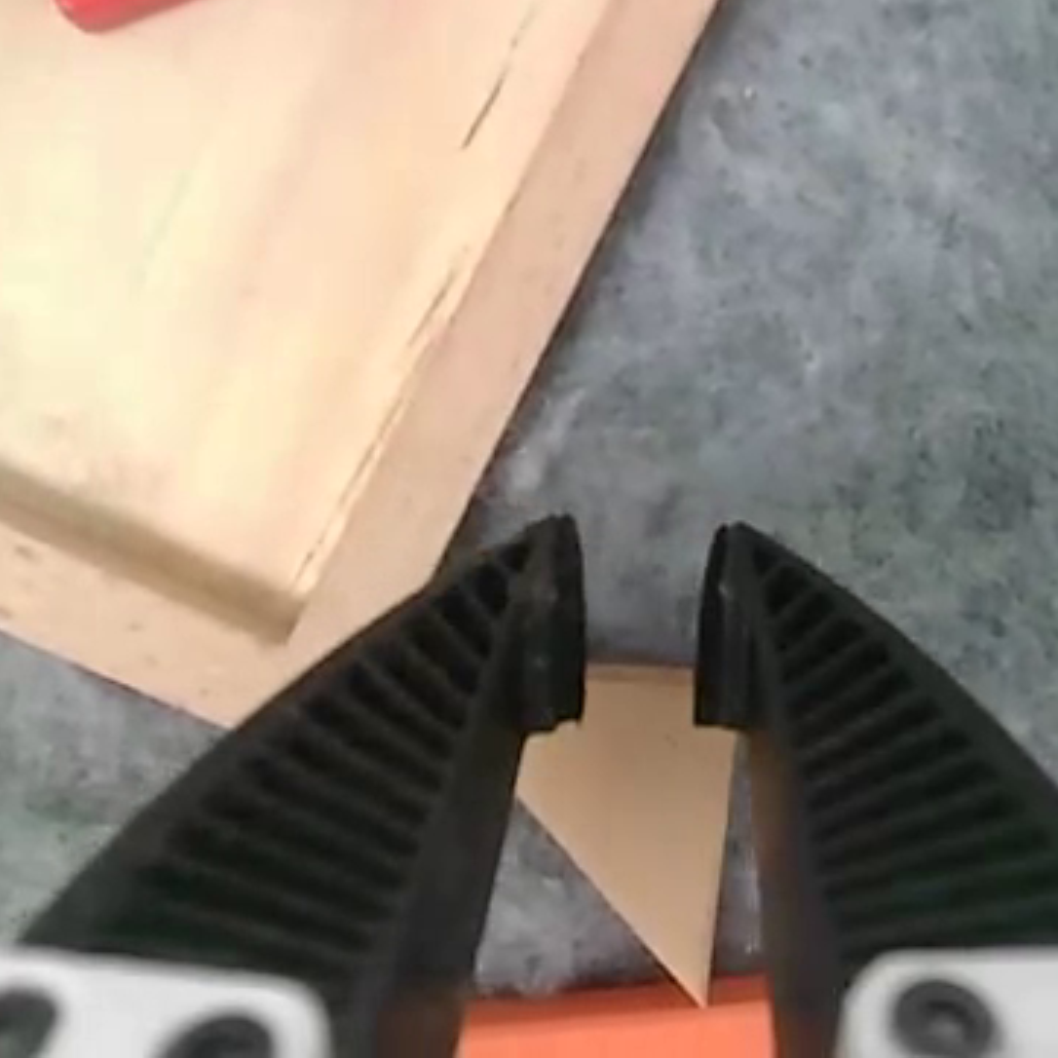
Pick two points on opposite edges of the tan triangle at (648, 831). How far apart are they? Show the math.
Actual size ≈ 2.0 cm
Edge pixels: (537, 818), (723, 840)
Size in pixels = sqrt((723 - 537)^2 + (840 - 818)^2) = 187 px
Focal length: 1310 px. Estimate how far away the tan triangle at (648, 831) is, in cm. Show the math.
Distance from the camera = focal length * actual size / size in pixels = 1310 * 2.0 / 187 = 14.0 cm
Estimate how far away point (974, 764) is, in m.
0.096
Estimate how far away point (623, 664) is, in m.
0.146
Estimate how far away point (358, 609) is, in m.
0.135
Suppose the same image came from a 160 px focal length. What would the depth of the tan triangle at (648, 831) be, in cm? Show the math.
Distance from the camera = focal length * actual size / size in pixels = 160 * 2.0 / 187 = 1.7 cm
